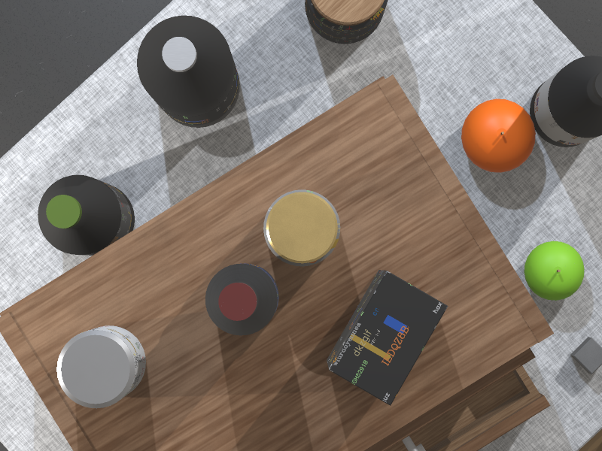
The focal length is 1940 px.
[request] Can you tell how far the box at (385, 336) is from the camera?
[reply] 1.58 m.
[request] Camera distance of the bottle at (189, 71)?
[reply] 1.74 m.
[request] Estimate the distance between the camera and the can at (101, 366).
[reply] 1.63 m.
